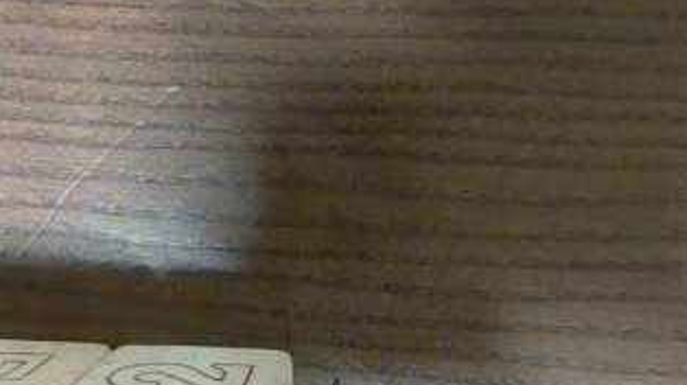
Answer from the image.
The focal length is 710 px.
<question>Give me the range from the camera to point (661, 329).
[1] 0.06 m [2] 0.11 m [3] 0.37 m [4] 0.21 m</question>
<answer>[2] 0.11 m</answer>
<question>How far back from the lens is point (596, 213)?
[1] 0.25 m [2] 0.11 m [3] 0.55 m [4] 0.05 m</question>
<answer>[2] 0.11 m</answer>
<question>Distance of point (388, 25) from the lens?
[1] 0.02 m [2] 0.03 m [3] 0.06 m [4] 0.11 m</question>
<answer>[4] 0.11 m</answer>
<question>What is the true 3D distance from point (596, 213) to point (661, 329) (m)? No need to be exact.</question>
<answer>0.02 m</answer>
<question>Tell me the distance from the camera to point (587, 57).
[1] 0.21 m [2] 0.11 m</question>
<answer>[2] 0.11 m</answer>
